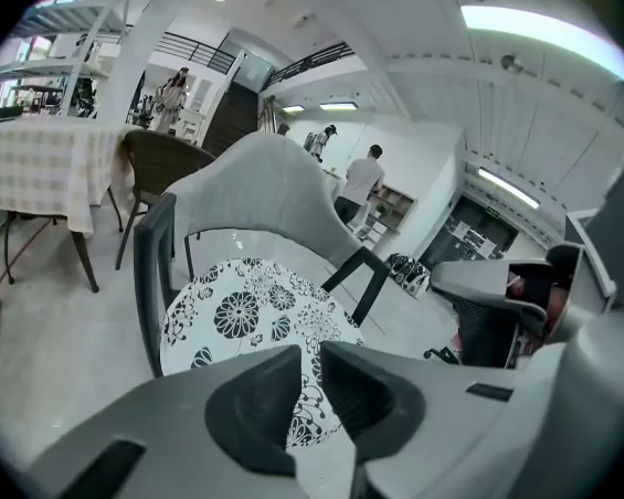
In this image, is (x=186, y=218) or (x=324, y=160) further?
(x=324, y=160)

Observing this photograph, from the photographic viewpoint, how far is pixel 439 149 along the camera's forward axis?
2.044 m

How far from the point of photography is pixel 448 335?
1720 millimetres

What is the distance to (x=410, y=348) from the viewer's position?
1142 mm

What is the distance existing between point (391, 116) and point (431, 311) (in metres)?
3.565

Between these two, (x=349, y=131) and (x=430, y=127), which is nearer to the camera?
(x=430, y=127)

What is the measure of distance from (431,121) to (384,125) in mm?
879

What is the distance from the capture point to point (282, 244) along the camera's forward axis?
5.453 feet

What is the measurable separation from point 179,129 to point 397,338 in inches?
180.42

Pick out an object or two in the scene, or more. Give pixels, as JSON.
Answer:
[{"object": "cushion", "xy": [250, 310]}]

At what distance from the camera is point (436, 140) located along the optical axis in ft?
6.736

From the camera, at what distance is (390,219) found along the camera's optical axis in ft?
8.186

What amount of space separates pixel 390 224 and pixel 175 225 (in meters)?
2.717

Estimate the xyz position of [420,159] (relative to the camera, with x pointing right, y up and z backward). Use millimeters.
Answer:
(1732, 1458, -2246)

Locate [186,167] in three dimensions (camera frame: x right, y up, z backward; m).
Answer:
(-0.453, 0.304, -0.485)

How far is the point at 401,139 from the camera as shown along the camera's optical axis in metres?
2.458

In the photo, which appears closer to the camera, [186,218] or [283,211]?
[186,218]

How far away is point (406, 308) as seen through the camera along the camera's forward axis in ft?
5.953
